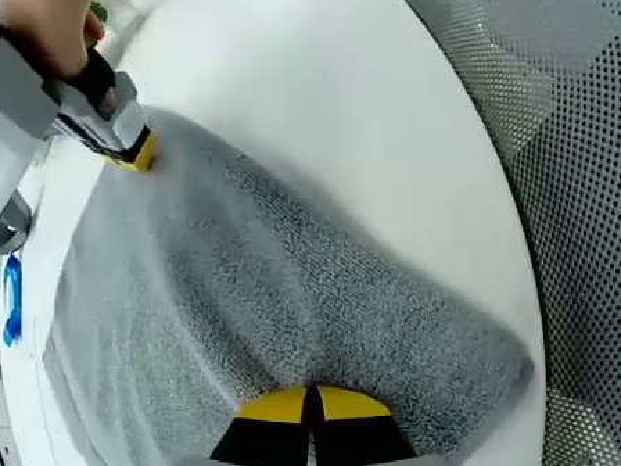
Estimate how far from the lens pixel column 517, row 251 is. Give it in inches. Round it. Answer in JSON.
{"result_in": 4}
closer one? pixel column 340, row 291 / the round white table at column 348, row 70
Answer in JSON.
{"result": "pixel column 340, row 291"}
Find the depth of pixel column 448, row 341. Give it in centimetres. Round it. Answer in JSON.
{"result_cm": 10}
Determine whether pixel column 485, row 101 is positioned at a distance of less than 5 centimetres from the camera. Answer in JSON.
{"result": false}
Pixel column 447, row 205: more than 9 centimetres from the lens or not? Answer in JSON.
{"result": true}
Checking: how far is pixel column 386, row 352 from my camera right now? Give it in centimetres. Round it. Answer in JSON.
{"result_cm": 11}
